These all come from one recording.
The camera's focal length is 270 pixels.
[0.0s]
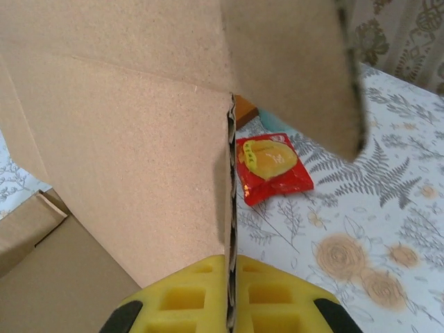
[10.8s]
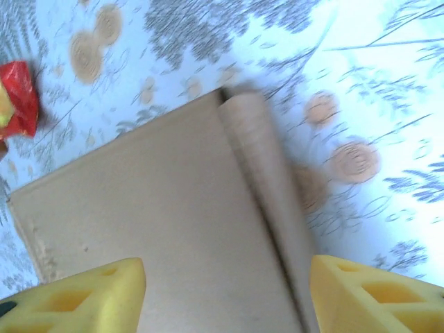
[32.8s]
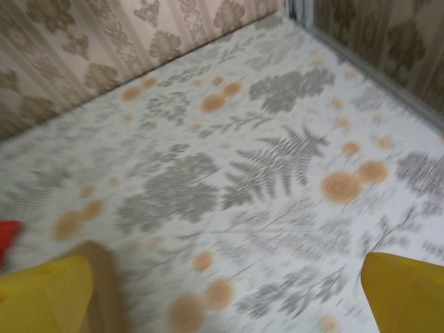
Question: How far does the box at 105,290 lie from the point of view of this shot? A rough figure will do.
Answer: About 0.28 m

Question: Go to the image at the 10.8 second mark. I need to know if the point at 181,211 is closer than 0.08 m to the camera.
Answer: Nope

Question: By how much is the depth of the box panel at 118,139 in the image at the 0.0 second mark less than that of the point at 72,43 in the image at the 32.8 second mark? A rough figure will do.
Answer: 0.34 m

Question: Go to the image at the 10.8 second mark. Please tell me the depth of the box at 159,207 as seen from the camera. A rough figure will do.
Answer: About 0.18 m

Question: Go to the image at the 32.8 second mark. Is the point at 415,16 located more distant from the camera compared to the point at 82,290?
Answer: Yep

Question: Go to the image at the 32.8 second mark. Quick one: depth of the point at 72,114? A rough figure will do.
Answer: About 0.53 m

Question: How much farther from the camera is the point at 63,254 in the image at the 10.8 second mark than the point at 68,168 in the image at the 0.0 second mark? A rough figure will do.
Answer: 0.04 m

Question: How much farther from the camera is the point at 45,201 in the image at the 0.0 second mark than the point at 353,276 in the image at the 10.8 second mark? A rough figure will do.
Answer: 0.23 m

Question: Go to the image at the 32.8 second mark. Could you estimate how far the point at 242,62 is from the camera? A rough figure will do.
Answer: About 0.48 m

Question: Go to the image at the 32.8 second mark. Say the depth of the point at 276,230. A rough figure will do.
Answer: About 0.30 m

